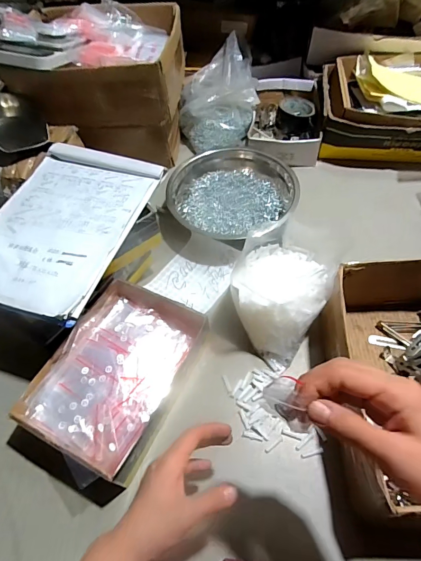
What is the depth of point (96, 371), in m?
0.519
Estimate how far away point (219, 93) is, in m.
0.790
